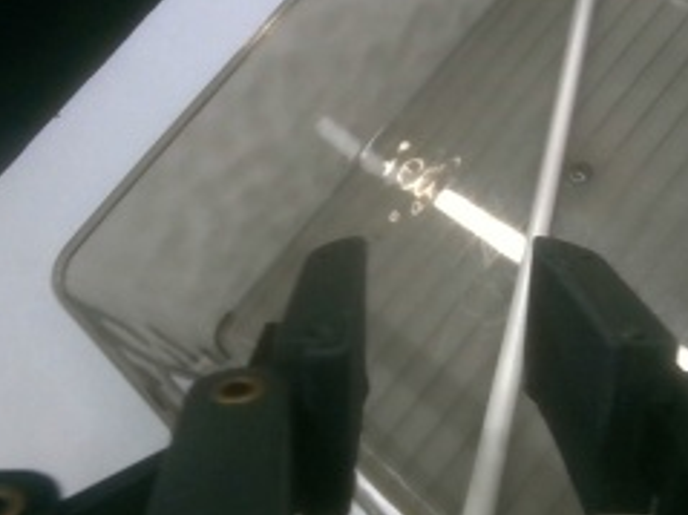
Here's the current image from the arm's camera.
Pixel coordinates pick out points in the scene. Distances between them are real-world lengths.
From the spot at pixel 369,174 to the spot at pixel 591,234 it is 8.4 cm.
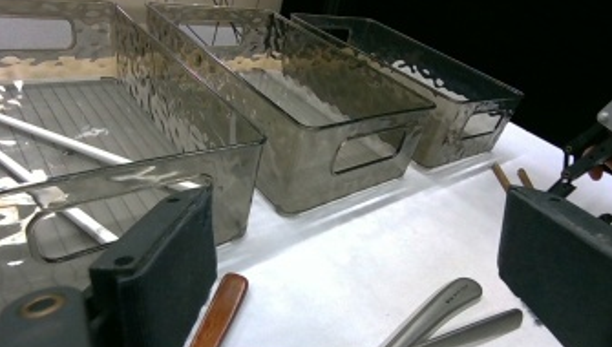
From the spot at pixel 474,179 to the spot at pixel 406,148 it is 11.2 cm.
